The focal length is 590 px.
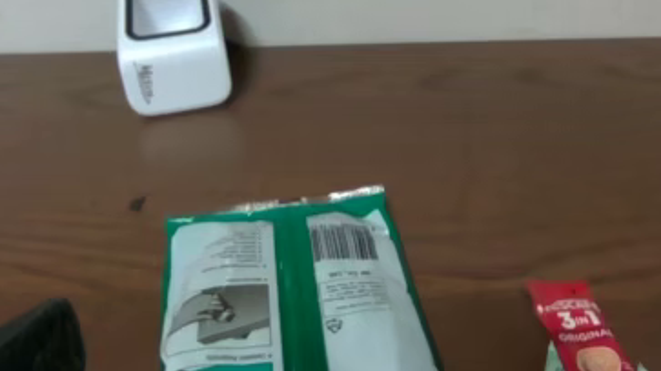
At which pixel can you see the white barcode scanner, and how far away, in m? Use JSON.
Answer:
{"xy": [170, 44], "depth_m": 0.485}

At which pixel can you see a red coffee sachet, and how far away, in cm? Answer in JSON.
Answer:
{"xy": [589, 368], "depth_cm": 24.3}

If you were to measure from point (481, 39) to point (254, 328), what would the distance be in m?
0.41

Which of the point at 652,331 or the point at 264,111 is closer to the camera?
the point at 652,331

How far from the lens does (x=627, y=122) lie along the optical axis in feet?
1.46

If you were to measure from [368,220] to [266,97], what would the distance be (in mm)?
211

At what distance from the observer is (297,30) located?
1.994 ft

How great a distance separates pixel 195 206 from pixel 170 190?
31 millimetres

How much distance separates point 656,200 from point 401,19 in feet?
1.02

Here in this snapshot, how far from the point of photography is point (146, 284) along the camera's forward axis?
1.165ft

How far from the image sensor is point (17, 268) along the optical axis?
37.8 centimetres

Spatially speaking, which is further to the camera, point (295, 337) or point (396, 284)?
point (396, 284)

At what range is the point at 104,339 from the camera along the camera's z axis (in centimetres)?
32.6

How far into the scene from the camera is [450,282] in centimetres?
33.2

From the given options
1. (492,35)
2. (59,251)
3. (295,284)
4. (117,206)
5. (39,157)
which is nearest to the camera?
(295,284)

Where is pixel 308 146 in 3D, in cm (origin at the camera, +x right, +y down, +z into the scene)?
(-1.6, -3.1, 46.0)

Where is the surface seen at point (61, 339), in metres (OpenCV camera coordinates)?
(-0.041, 0.023, 0.095)

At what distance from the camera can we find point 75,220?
41.0 centimetres

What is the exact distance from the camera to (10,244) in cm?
39.7
